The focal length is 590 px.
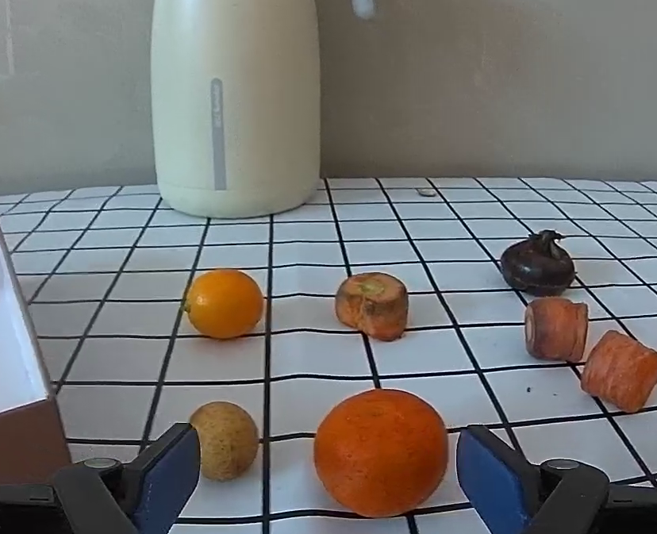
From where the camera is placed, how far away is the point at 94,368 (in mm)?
262

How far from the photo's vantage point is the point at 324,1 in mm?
510

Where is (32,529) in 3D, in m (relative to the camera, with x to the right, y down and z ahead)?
(-0.048, 0.042, 0.081)

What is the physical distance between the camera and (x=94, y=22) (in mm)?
504

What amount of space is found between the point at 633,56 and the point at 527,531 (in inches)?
24.39

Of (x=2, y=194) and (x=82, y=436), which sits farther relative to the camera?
(x=2, y=194)

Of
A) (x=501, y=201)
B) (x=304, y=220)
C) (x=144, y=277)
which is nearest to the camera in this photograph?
(x=144, y=277)

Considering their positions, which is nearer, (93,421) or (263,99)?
(93,421)

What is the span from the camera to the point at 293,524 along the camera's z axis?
0.18 metres

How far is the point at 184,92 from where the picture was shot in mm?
410

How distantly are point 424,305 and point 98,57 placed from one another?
1.324 feet

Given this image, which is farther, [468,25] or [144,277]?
[468,25]

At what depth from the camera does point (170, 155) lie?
0.44m

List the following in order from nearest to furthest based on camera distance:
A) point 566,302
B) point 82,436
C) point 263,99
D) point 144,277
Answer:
point 82,436
point 566,302
point 144,277
point 263,99

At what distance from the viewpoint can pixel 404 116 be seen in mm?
559

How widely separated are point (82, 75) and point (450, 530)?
52.1cm

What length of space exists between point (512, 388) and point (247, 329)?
0.420 ft

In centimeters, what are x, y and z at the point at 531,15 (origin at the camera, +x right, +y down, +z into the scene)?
(20.0, -25.2, 52.9)

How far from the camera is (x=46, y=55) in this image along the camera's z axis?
1.675 ft

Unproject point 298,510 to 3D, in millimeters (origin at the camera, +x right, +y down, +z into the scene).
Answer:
(-10, 81, 186)

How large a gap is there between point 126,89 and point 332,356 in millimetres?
386

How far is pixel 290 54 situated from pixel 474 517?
346mm

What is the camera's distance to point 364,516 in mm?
183
